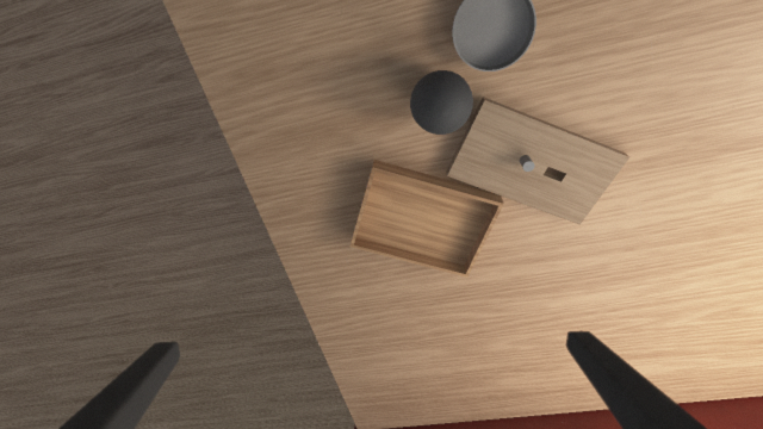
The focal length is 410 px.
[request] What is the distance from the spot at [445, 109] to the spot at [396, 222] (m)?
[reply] 0.189 m
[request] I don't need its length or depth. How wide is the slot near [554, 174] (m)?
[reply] 0.012 m
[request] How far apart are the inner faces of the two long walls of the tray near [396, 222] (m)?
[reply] 0.113 m
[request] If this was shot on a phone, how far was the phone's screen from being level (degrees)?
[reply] 31 degrees
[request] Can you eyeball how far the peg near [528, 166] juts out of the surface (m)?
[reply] 0.019 m
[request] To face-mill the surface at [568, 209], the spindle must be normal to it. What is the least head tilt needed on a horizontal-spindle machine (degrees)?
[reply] 90 degrees
